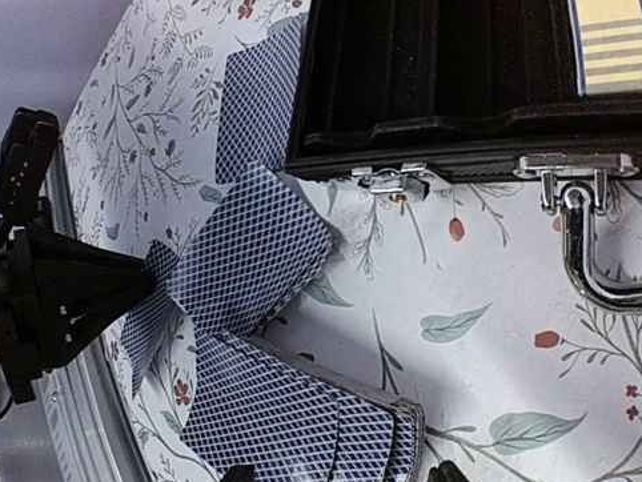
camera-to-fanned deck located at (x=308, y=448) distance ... 15cm.
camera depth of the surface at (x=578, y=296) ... 12cm.
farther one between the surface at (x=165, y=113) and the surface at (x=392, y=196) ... The surface at (x=165, y=113).
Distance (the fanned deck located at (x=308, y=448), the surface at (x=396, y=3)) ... 18cm.
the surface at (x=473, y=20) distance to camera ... 15cm.
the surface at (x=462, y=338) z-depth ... 15cm.
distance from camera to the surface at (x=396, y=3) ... 18cm.
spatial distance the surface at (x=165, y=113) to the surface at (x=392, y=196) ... 21cm.
